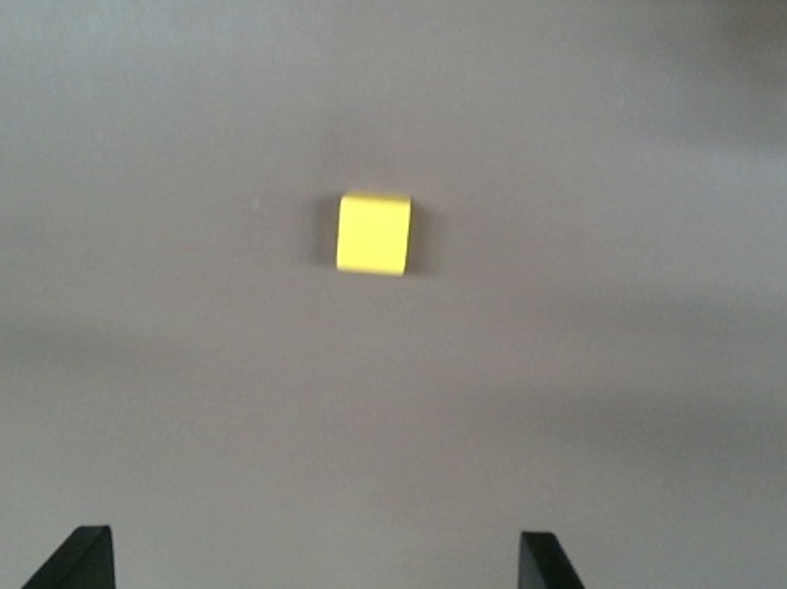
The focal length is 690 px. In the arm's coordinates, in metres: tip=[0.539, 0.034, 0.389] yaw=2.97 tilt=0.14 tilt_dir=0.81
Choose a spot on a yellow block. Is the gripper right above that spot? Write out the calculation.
Yellow block: at (373, 222)
Spot straight below the gripper: (385, 269)
Error right in the picture ≈ -0.008 m
Error up in the picture ≈ 0.035 m
Picture right, in the arm's axes = (cos(yaw), sin(yaw)) = (cos(2.97), sin(2.97)) = (-0.985, 0.171)
Picture up, in the arm's axes = (-sin(yaw), cos(yaw)) = (-0.171, -0.985)
Move = error right × picture right + error up × picture up = -0.008 × (-0.985, 0.171) + 0.035 × (-0.171, -0.985) = (0.002, -0.036) m
Goal = tip + move = (0.539, 0.034) + (0.002, -0.036) = (0.541, -0.002) m
Distance to move = √(0.002² + (-0.036)²) = 0.036 m
Lined up (within 0.02 m)? 0.036 ≥ 0.02, so no
